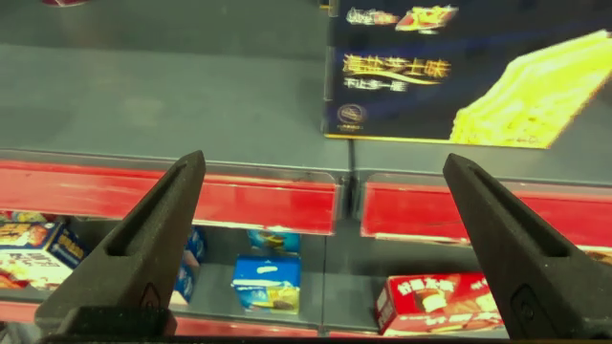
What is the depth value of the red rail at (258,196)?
I'd estimate 9.5 inches.

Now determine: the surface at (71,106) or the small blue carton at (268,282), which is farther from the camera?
The small blue carton at (268,282) sits farther back.

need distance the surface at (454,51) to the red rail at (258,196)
Best guess: 6.5 inches.

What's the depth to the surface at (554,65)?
Roughly 7.6 inches.

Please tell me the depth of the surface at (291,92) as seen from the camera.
Approximately 11.0 inches.

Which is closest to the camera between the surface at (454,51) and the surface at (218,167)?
That would be the surface at (454,51).

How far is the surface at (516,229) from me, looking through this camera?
Close to 3.3 inches.

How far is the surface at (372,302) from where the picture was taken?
Its depth is about 21.9 inches.

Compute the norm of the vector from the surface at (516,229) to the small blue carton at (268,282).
They're about 17.9 inches apart.

